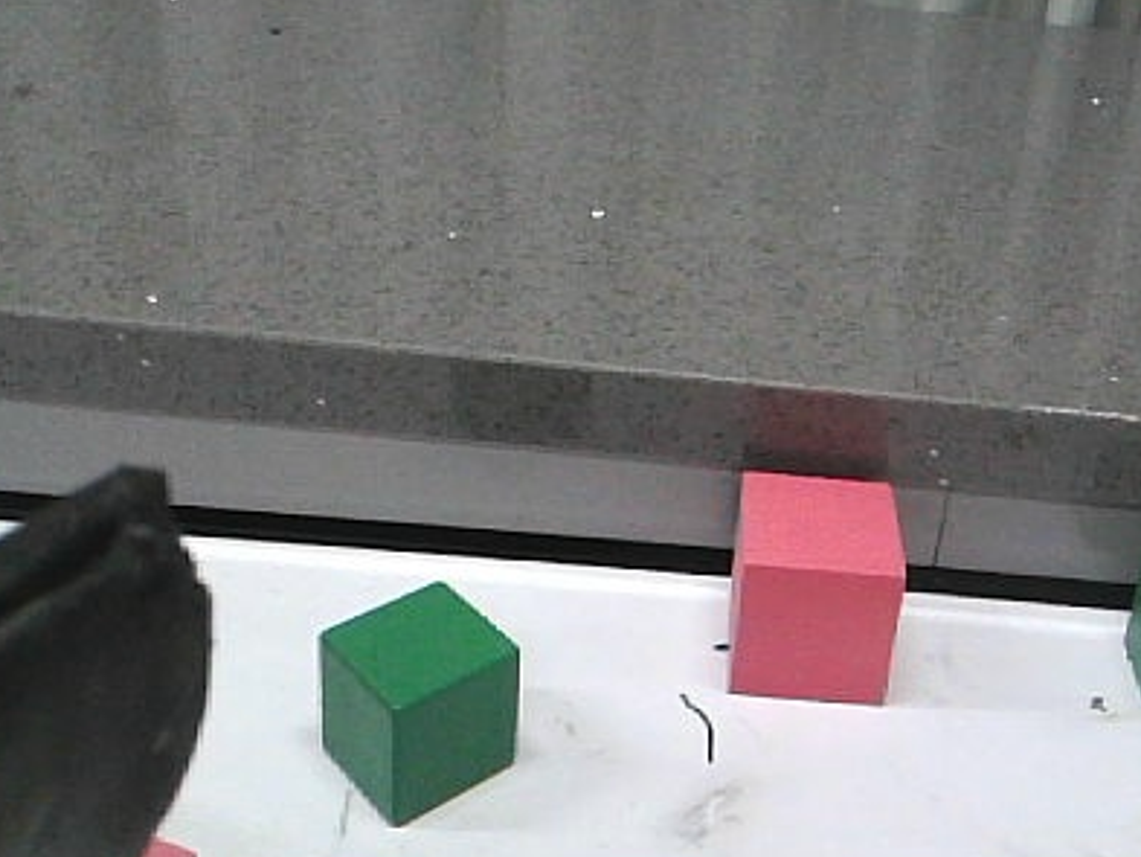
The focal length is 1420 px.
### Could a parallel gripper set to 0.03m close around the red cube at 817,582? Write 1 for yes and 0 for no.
0

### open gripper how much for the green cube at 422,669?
0.073m

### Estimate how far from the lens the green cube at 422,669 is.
0.460m

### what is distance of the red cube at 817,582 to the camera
0.509m

